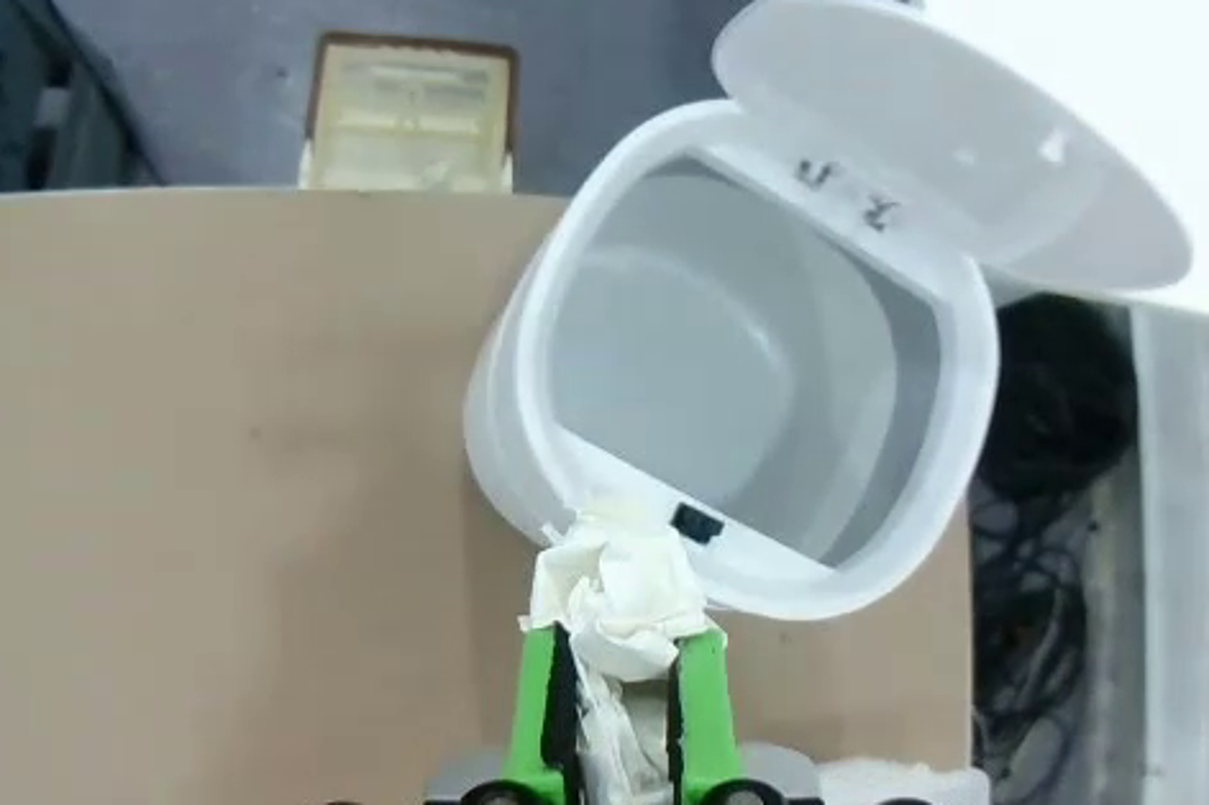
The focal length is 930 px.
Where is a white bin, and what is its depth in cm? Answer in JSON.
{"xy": [744, 342], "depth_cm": 37.8}
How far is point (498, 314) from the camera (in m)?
0.356
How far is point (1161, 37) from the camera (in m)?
0.504
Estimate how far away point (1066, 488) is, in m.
1.395
